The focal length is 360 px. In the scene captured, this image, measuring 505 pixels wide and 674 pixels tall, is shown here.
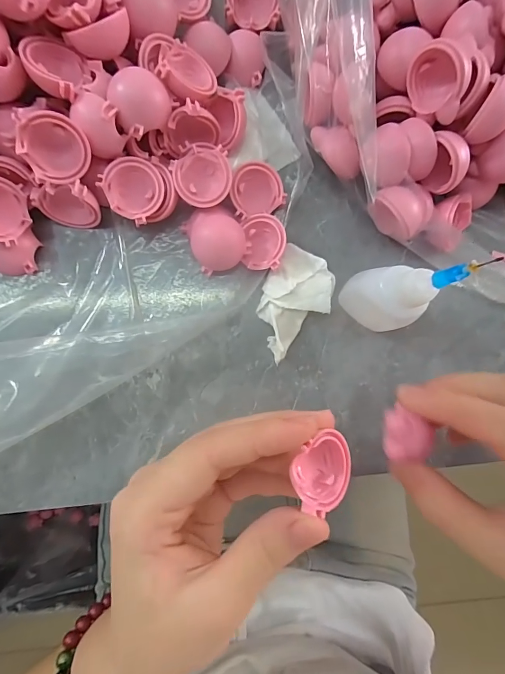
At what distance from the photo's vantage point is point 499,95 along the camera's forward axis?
0.166 meters

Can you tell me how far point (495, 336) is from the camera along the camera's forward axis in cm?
22.0

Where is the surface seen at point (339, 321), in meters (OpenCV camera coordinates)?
(0.051, -0.009, 0.212)

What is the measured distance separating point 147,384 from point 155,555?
0.293 ft

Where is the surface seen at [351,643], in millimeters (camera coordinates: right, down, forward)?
(83, 256, 303)

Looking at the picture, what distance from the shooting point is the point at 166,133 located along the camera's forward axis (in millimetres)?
188

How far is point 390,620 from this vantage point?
0.329 metres

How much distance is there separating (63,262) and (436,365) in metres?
0.222

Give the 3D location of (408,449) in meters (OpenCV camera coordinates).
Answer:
(0.067, 0.048, 0.157)

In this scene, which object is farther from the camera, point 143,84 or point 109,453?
point 109,453

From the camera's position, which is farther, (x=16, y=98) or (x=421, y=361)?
(x=421, y=361)

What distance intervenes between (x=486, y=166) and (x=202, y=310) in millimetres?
169

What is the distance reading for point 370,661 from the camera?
0.306 meters

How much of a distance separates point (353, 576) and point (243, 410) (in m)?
0.255

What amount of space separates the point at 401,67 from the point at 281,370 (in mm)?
166

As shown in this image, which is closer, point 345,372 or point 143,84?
point 143,84

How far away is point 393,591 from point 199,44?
0.460 m

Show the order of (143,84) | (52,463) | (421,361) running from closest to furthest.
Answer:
(143,84) < (52,463) < (421,361)

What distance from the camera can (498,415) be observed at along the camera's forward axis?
5.73 inches

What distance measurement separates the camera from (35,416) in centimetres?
18.6

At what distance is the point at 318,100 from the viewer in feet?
0.619

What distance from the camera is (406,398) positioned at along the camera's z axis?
160 millimetres

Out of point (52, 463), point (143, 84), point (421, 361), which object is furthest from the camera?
point (421, 361)
